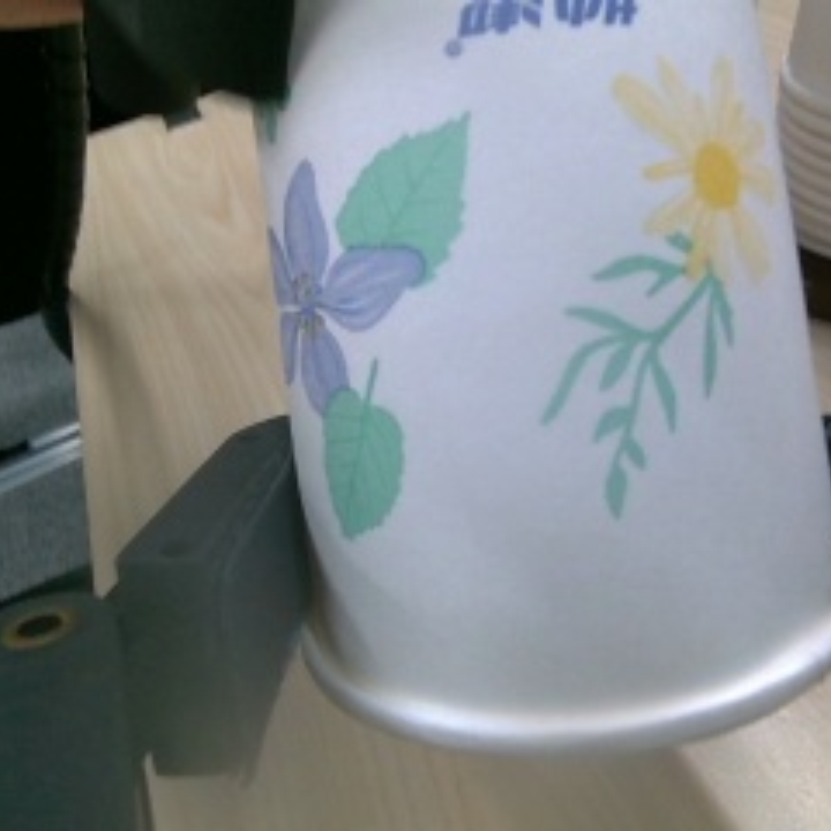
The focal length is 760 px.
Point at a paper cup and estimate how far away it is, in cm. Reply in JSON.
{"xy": [590, 586], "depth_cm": 6.0}
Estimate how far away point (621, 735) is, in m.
0.062
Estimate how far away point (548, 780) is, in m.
0.144
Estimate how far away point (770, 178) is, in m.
0.062
